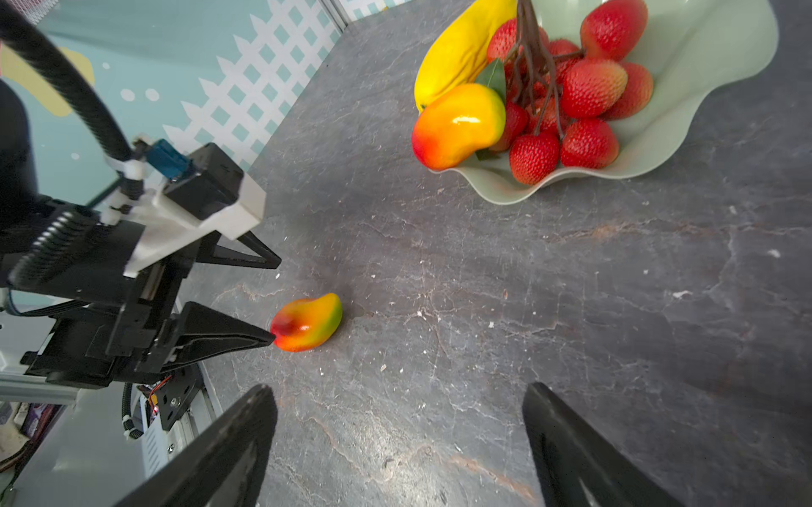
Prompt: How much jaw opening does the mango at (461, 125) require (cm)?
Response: 4.6 cm

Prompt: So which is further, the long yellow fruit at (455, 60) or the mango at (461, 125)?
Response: the long yellow fruit

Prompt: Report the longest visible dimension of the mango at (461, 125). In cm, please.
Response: 7.3 cm

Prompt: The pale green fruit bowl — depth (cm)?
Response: 18.2 cm

